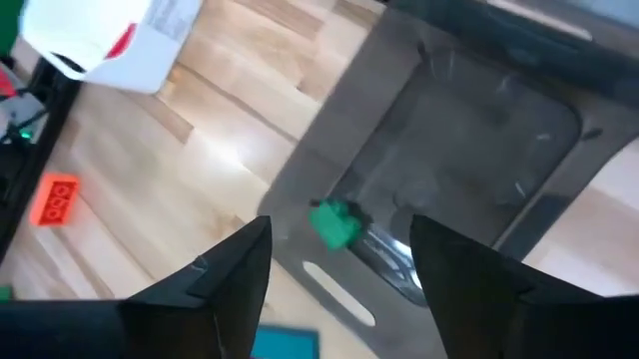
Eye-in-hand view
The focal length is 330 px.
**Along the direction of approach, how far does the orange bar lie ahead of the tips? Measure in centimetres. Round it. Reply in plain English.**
27 cm.

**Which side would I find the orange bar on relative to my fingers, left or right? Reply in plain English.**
Left, no doubt.

